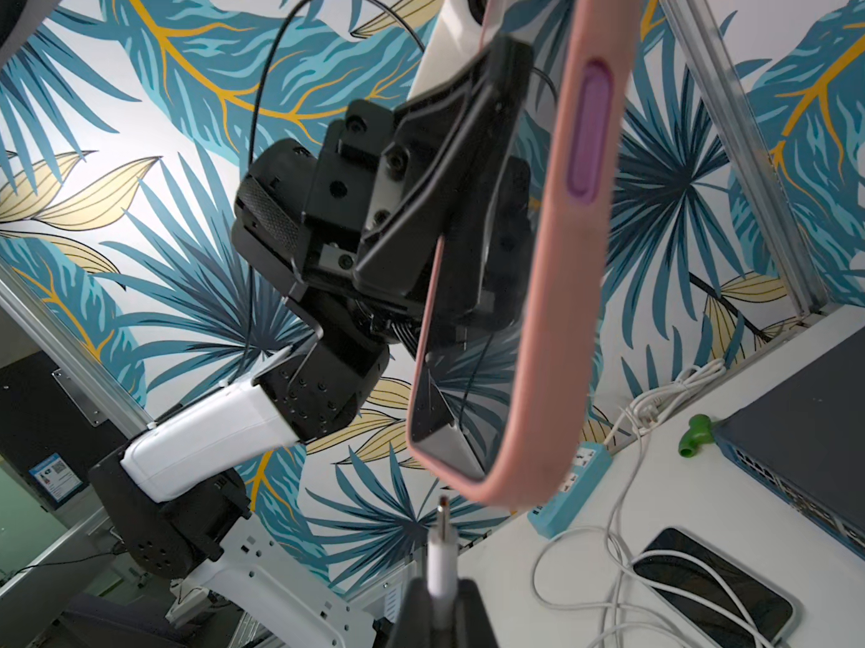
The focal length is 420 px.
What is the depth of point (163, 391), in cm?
70.9
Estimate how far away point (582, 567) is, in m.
0.554
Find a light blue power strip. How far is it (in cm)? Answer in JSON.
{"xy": [551, 518], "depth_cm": 61.9}
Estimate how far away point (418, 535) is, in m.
0.805
